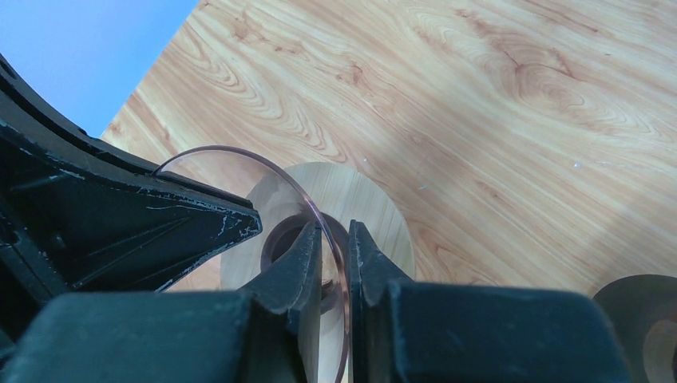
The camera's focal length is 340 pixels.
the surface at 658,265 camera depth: 24.3 cm.
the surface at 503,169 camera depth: 29.0 cm.
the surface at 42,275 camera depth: 11.8 cm.
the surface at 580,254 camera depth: 26.0 cm.
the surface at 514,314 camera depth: 3.2 cm.
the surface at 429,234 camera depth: 30.2 cm.
